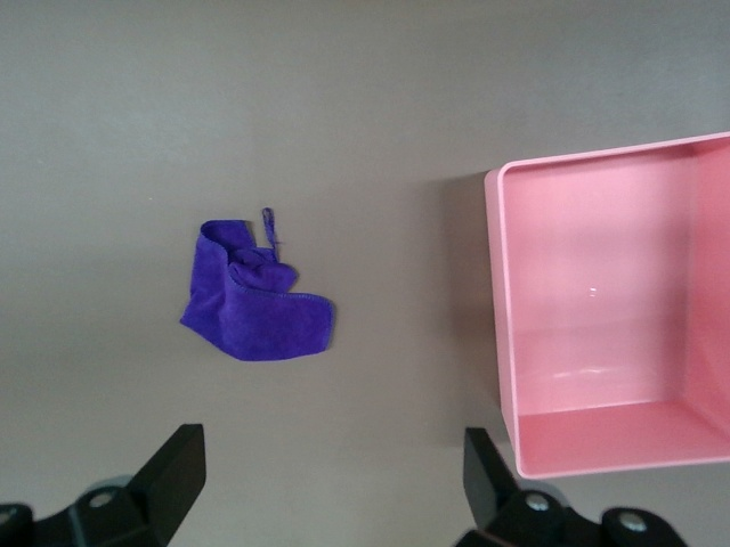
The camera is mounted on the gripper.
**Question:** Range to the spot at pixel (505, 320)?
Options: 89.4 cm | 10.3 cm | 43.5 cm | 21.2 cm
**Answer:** 43.5 cm

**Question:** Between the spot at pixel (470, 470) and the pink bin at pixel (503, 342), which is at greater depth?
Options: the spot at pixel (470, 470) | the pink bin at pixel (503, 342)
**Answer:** the pink bin at pixel (503, 342)

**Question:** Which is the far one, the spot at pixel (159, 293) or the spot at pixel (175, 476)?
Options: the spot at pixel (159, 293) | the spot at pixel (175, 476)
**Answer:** the spot at pixel (159, 293)

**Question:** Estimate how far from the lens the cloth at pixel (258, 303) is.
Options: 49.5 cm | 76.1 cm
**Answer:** 49.5 cm

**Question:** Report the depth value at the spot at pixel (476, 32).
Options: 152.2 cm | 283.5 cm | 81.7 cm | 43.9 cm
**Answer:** 43.9 cm

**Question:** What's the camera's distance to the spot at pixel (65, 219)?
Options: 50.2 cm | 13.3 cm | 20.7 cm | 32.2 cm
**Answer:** 50.2 cm

